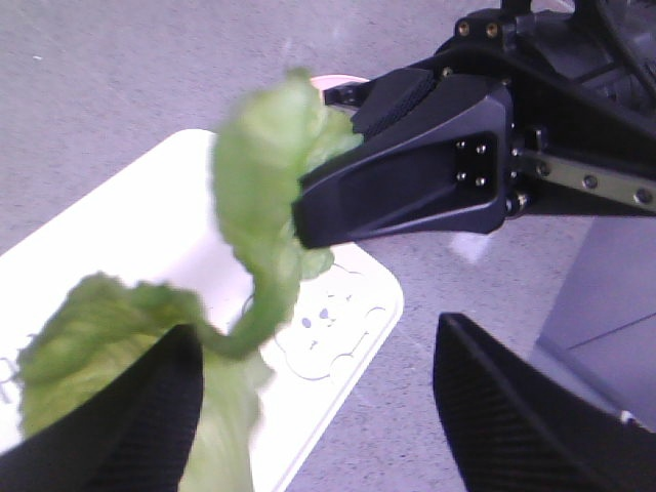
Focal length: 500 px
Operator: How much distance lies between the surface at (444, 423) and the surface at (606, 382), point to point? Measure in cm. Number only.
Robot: 149.5
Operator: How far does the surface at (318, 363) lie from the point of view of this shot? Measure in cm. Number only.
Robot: 41.5
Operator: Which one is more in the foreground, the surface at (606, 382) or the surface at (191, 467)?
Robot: surface at (191, 467)
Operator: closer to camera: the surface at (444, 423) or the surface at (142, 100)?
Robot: surface at (444, 423)
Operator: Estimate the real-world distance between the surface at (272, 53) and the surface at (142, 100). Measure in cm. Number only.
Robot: 16.6
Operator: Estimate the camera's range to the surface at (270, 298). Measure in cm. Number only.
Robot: 14.6
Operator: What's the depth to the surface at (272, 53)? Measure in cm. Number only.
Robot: 59.2
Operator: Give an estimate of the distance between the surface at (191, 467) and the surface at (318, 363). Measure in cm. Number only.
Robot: 25.8
